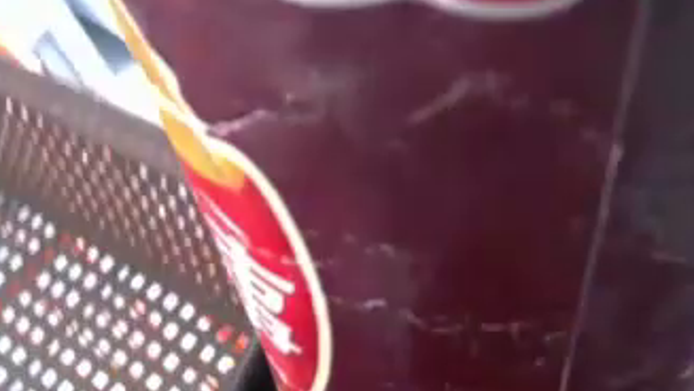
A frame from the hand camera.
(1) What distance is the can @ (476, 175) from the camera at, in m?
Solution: 0.041
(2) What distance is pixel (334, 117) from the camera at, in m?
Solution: 0.040
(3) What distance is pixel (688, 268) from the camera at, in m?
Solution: 0.044
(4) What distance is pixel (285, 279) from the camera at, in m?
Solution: 0.051
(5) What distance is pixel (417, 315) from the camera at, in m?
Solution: 0.049
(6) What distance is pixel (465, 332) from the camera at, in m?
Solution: 0.049
